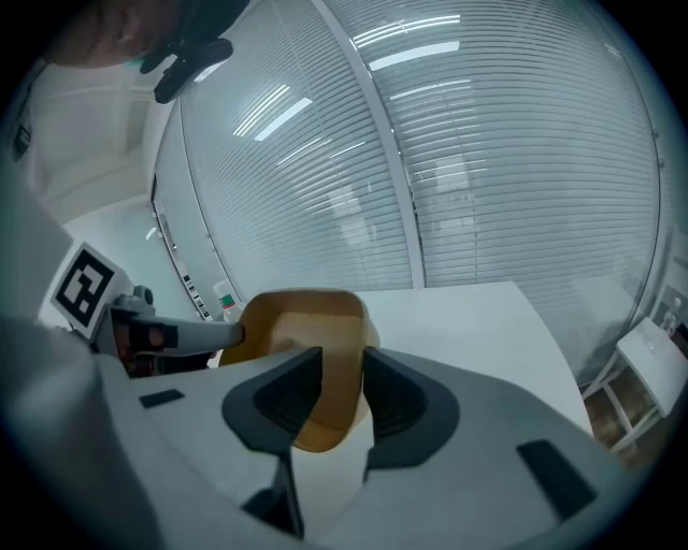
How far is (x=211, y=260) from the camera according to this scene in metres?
0.985

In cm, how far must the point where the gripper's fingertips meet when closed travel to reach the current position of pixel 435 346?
27.5

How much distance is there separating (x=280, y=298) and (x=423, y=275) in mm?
392

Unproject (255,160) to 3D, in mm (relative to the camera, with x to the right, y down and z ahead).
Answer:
(-347, -432, 507)

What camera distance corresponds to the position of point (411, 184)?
0.365m

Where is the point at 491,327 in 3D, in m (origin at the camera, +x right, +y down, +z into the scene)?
(0.311, 0.117, 0.266)

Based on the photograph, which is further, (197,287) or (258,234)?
(197,287)

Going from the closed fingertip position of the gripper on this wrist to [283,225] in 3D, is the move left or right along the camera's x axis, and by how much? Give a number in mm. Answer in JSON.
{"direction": "left", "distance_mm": 230}

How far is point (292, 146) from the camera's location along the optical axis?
1.425 feet

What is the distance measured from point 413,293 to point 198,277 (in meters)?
1.863

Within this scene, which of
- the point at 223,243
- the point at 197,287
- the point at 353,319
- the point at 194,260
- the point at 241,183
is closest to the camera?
the point at 353,319

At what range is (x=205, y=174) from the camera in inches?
25.85

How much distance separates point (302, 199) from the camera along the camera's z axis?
50.7 cm

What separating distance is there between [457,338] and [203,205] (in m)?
1.324

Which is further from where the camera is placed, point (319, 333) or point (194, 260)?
point (194, 260)

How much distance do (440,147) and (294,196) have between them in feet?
1.504

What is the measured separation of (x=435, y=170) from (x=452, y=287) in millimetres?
323

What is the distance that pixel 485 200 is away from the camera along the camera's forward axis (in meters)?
0.304

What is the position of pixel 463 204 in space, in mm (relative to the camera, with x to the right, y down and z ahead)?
(293, -168, 332)

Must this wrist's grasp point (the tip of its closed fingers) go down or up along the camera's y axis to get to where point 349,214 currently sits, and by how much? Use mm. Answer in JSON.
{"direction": "up", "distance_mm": 226}

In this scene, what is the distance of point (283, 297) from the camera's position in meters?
0.181

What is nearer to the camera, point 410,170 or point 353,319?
point 353,319

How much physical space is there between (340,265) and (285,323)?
1.276 feet

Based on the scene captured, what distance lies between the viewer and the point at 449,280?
16.65 inches

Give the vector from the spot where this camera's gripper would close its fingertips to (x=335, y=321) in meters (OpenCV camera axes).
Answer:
(-0.002, -0.005, 0.048)

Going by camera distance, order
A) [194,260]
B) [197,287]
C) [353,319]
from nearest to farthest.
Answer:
[353,319], [194,260], [197,287]

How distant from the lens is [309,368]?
0.089 meters
